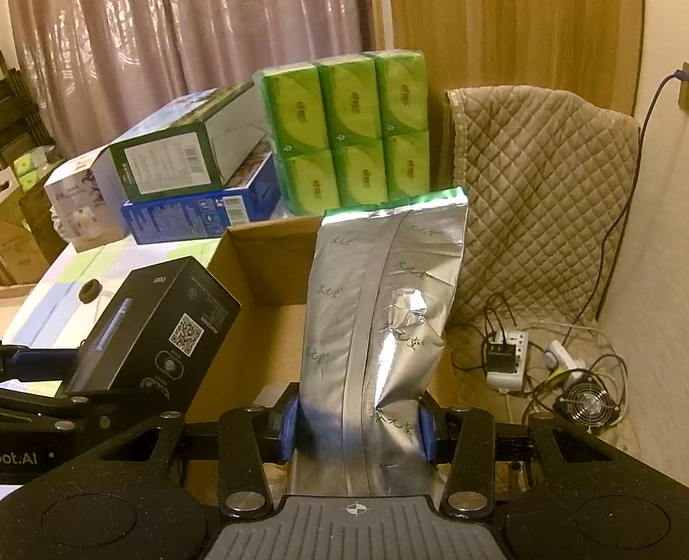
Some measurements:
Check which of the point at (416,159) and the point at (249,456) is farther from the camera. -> The point at (416,159)
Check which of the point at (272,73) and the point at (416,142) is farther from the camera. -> The point at (416,142)
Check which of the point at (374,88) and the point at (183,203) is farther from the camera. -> The point at (183,203)
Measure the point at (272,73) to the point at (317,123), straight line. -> ~9.9 centimeters
